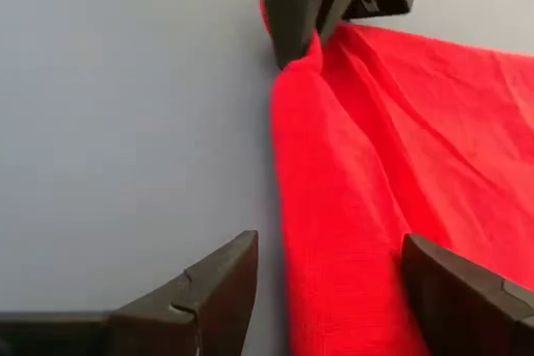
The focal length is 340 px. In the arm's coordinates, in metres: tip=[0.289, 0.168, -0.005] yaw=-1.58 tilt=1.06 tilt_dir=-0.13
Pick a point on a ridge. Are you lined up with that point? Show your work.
Ridge: pixel (331, 237)
Where the gripper would land if lowered vertically: (331, 247)
Gap right in the picture ≈ 0.000 m
Gap up in the picture ≈ 0.004 m
Picture right, in the arm's axes = (cos(yaw), sin(yaw)) = (cos(-1.58), sin(-1.58)) = (-0.009, -1.000)
Picture up, in the arm's axes = (-sin(yaw), cos(yaw)) = (1.000, -0.009)
Move = gap right * picture right + gap up * picture up = 0.000 * (-0.009, -1.000) + 0.004 * (1.000, -0.009) = (0.004, 0.000) m
Target = tip + move = (0.289, 0.168) + (0.004, 0.000) = (0.293, 0.168) m
Length of the move = sqrt(0.004^2 + 0.000^2) = 0.004 m
Lined up (within 0.02 m)? 0.004 < 0.02, so yes
